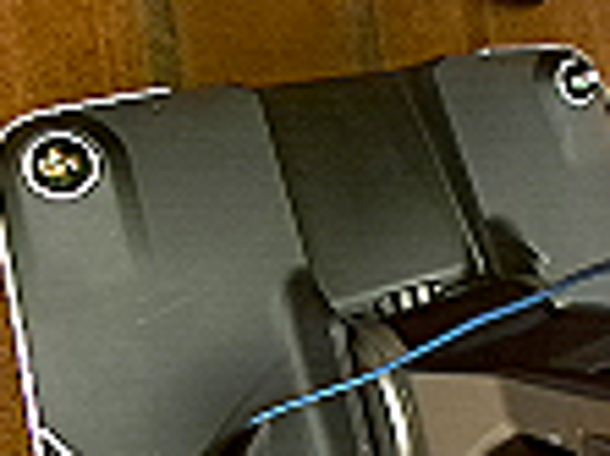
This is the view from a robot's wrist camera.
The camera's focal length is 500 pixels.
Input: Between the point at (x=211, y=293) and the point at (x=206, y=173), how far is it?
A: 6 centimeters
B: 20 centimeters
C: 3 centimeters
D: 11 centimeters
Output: D
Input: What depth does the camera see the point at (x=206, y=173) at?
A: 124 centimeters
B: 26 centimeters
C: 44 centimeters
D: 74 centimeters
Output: C
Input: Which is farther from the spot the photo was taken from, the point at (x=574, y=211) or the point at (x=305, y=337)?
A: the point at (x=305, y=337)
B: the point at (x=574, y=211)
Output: B
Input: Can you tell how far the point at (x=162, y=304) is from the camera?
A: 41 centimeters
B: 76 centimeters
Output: A
